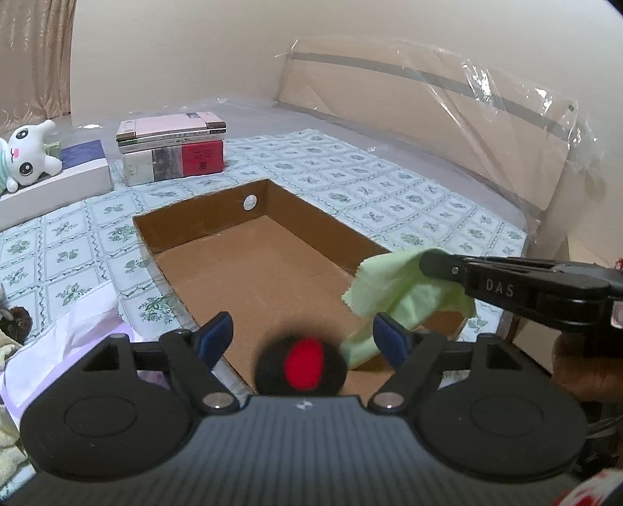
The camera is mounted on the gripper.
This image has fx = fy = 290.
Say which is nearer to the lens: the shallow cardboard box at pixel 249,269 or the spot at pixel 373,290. the spot at pixel 373,290
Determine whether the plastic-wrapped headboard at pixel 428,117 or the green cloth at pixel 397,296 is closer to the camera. the green cloth
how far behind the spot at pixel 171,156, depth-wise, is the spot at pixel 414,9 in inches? 15.9 inches
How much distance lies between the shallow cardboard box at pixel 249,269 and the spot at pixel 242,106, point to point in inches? 49.3 inches
